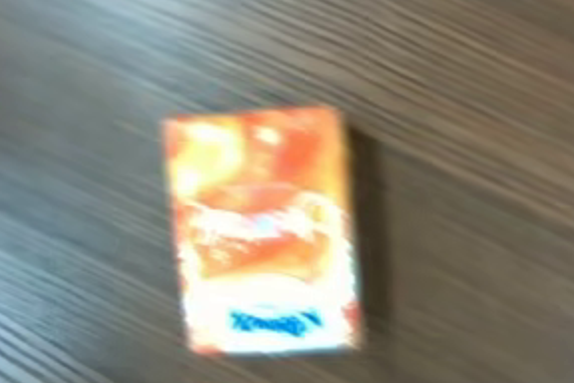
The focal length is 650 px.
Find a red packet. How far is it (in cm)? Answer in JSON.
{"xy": [258, 162], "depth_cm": 18.7}
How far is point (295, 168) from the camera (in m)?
0.187
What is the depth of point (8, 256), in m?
0.236
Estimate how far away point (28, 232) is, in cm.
23.3
